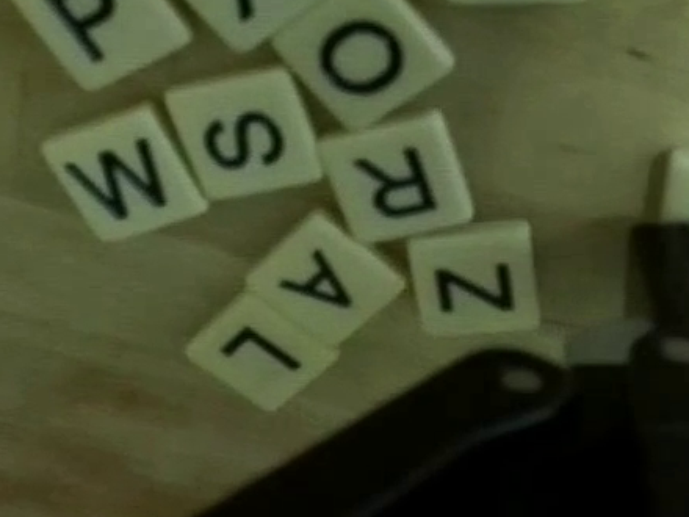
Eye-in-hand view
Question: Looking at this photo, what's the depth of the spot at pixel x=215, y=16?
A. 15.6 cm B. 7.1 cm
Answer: A. 15.6 cm

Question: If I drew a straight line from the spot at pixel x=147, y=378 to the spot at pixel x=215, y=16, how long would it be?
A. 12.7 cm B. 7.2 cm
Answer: B. 7.2 cm

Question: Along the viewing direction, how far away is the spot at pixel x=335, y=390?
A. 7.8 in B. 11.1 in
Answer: A. 7.8 in

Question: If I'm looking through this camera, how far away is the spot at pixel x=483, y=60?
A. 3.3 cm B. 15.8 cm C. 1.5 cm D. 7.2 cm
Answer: B. 15.8 cm

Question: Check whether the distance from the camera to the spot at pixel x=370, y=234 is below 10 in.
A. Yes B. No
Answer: A. Yes

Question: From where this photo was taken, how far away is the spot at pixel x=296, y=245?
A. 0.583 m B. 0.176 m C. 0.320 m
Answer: B. 0.176 m

